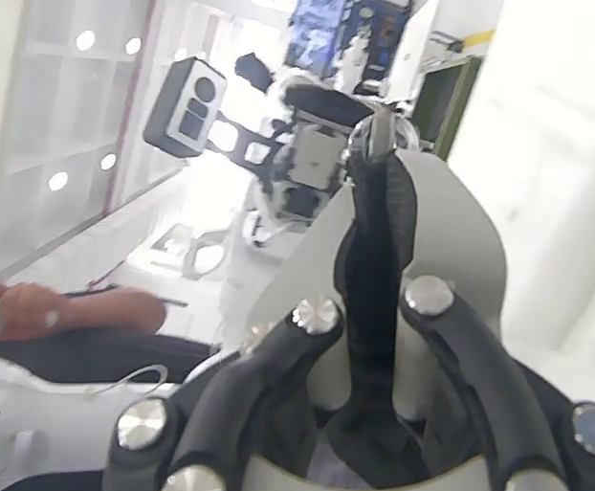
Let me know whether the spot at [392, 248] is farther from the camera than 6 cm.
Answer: Yep.
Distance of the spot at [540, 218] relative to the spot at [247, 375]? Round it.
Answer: 34 cm.
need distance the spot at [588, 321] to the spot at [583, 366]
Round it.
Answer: 3 cm.
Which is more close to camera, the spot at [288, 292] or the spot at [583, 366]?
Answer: The spot at [288, 292].
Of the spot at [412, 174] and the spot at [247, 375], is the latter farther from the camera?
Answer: Nope.
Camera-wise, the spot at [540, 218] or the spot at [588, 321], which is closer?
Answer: The spot at [588, 321].
